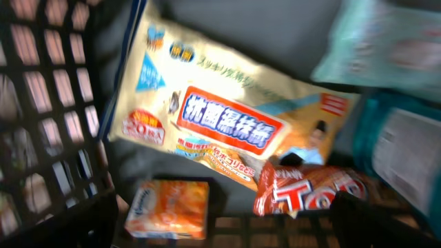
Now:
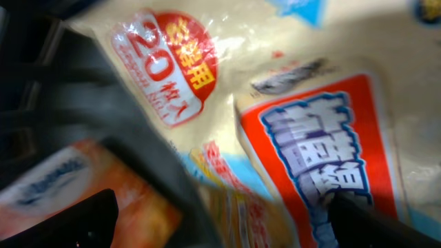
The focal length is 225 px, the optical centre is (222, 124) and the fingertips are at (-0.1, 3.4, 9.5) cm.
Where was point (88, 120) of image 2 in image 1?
[140, 175]
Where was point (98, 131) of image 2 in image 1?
[146, 176]
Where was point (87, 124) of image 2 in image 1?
[140, 177]
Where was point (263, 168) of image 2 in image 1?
[199, 134]
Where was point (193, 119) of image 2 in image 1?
[165, 136]
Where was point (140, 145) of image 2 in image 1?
[166, 167]
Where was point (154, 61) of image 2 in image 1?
[139, 129]
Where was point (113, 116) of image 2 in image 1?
[147, 165]
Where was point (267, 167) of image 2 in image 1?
[200, 132]
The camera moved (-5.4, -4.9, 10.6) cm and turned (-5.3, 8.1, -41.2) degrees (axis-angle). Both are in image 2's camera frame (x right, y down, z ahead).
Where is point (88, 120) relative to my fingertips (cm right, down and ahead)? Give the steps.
In image 1: (140, 175)
Lens distortion: small
Corrected for the turn = (140, 175) rotated by (5.3, -8.1, 41.2) degrees = (97, 76)
Shift in y = 76 − 120 = -44 px
Pixels from centre = 76 − 124 = -48 px
Depth = (focal length × move down − pixels from centre × move ahead) ÷ shift = (225 × (-4.9) − (-48) × 10.6) ÷ (-44) = (-1102.5 − (-508.8)) ÷ (-44) = -593.7 ÷ (-44) = 13.5 cm
Right of the camera = (x − centre x) × depth ÷ focal length = (88 − 222) × 13.5 ÷ 225 = -8.0 cm
Down from the camera = (y − centre y) × depth ÷ focal length = (120 − 124) × 13.5 ÷ 225 = -0.2 cm
Offset = (right, down, depth) − fingertips = (-8.0, -0.2, 13.5) − (-0.1, 3.4, 9.5) = (-7.9, -3.6, 4.0) cm
Is that point where the fingertips would close? no
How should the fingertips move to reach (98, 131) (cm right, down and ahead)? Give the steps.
In image 1: (146, 176)
Lens distortion: small
Corrected for the turn = (146, 176) rotated by (5.3, -8.1, 41.2) degrees = (102, 81)
Shift in y = 81 − 131 = -50 px
Pixels from centre = 81 − 124 = -43 px
Depth = (focal length × move down − pixels from centre × move ahead) ÷ shift = (225 × (-4.9) − (-43) × 10.6) ÷ (-50) = (-1102.5 − (-455.8)) ÷ (-50) = -646.7 ÷ (-50) = 12.9 cm
Right of the camera = (x − centre x) × depth ÷ focal length = (98 − 222) × 12.9 ÷ 225 = -7.1 cm
Down from the camera = (y − centre y) × depth ÷ focal length = (131 − 124) × 12.9 ÷ 225 = 0.4 cm
Offset = (right, down, depth) − fingertips = (-7.1, 0.4, 12.9) − (-0.1, 3.4, 9.5) = (-7.0, -3.0, 3.4) cm
Is that point where the fingertips would close? no
